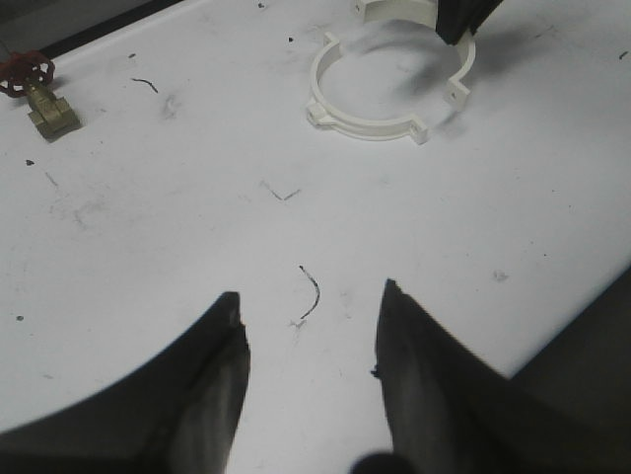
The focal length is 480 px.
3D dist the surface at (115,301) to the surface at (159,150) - 5.5 inches
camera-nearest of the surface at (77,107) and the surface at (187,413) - the surface at (187,413)
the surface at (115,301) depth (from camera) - 13.9 inches
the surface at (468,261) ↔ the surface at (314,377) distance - 5.6 inches
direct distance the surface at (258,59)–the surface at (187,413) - 17.7 inches
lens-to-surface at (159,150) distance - 16.8 inches
